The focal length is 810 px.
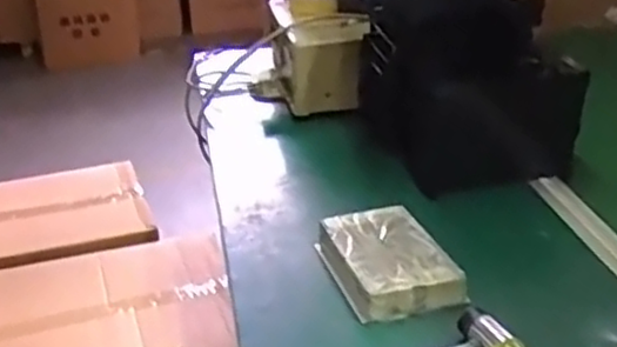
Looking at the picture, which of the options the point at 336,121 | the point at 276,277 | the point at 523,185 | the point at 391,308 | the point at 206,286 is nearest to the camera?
the point at 391,308

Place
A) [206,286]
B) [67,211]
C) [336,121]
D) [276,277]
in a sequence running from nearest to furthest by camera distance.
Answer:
[276,277], [336,121], [206,286], [67,211]

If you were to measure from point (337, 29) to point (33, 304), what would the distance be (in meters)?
0.742

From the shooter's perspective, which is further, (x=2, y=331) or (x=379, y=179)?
(x=2, y=331)

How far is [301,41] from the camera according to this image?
1.240m

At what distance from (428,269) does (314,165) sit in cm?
45.1

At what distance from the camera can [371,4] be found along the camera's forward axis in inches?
41.98

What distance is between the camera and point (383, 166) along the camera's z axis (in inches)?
44.36

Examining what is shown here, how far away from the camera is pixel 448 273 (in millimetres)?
807

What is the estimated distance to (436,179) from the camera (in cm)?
106.7

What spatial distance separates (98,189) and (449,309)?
1.234 metres

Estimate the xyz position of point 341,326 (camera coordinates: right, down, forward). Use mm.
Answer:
(33, 152, 807)

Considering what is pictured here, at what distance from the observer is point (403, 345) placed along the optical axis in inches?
30.96

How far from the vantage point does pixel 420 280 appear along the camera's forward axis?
31.71 inches

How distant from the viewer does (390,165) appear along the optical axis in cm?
112.2

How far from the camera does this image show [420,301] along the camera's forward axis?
0.803 metres

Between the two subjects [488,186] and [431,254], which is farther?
[488,186]

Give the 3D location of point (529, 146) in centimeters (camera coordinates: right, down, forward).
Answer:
(27.3, -3.3, 103.8)

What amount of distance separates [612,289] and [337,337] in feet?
0.955

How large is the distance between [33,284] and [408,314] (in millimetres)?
953

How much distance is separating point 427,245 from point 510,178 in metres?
0.239

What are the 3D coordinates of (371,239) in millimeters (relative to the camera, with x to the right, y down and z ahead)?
(68, 71, 878)

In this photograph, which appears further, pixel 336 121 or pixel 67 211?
pixel 67 211
